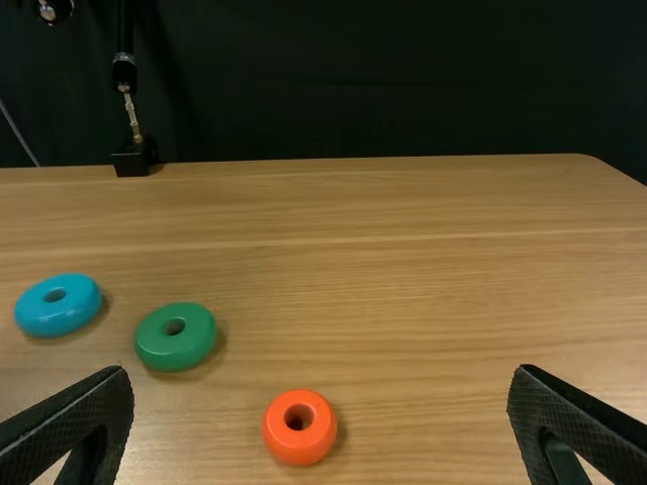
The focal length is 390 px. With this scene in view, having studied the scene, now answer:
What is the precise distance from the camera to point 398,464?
0.22 meters

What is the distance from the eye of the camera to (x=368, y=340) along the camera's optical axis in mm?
301

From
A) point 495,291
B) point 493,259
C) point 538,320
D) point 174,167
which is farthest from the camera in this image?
point 174,167

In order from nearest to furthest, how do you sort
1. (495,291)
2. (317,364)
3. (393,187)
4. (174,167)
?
1. (317,364)
2. (495,291)
3. (393,187)
4. (174,167)

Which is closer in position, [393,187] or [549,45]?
[393,187]

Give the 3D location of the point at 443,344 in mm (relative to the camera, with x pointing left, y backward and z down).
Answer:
(-95, -296, 76)

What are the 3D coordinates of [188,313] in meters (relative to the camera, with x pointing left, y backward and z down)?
(0.097, -0.296, 0.053)

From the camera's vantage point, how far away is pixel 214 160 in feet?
2.30

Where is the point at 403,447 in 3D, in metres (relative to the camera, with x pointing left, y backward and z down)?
(-0.051, -0.231, 0.120)

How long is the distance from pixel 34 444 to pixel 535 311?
34.6 centimetres

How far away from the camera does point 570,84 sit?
2.065 feet

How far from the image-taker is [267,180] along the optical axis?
0.54m

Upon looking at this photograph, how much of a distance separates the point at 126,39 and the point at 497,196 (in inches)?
21.96

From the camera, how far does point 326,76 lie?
62.6cm

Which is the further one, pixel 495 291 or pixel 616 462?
pixel 495 291

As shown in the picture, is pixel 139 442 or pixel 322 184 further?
pixel 322 184

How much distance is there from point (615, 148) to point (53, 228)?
87.7 centimetres

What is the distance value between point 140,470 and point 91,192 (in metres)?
0.41

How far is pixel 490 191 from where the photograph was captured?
1.677 ft

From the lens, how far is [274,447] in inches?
8.45

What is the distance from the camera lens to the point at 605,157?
0.69m

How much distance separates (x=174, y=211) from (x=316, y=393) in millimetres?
319

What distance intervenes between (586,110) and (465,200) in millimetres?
356
